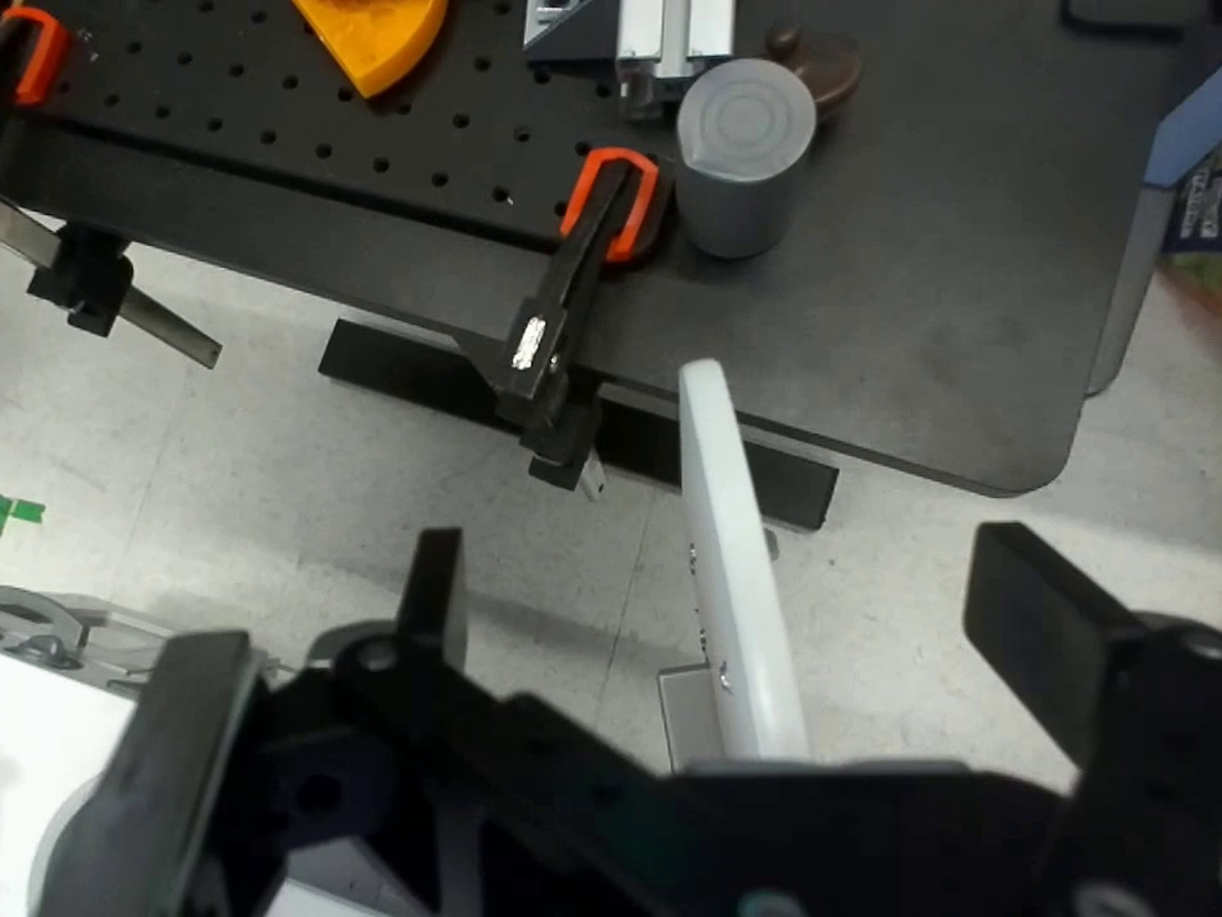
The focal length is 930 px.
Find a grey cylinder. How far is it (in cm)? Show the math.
Position in the image: (749, 103)
Edge pixels: (715, 255), (760, 60)
Span in the image = √((760 - 715)² + (255 - 60)²) = 200 px
True span ≈ 6.9 cm
Distance = focal length × true span / span in the image = 930 × 6.9 / 200 = 32.1 cm
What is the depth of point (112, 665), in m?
0.768
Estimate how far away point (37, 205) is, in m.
0.414
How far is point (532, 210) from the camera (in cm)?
36.2
